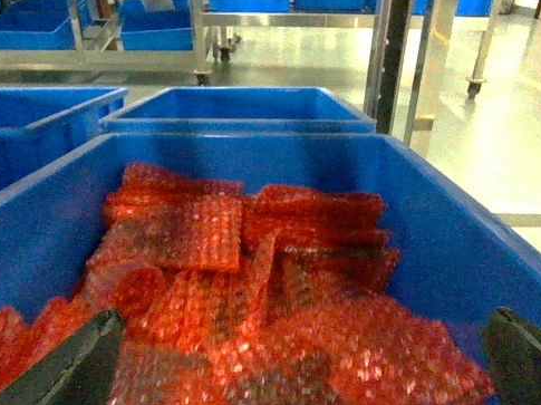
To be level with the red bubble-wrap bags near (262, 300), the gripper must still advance 0.178m.
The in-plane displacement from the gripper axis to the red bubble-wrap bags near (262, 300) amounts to 0.009m to the left and 0.146m down.
